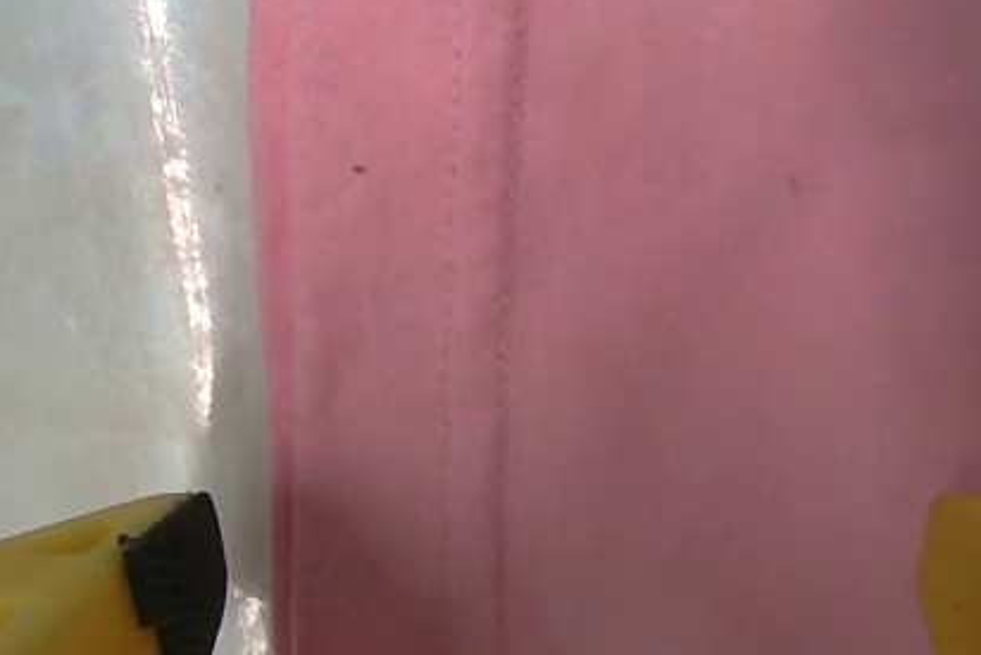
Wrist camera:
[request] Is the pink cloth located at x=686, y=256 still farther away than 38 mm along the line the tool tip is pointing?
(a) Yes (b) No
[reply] b
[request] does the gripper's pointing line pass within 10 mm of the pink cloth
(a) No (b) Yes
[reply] a
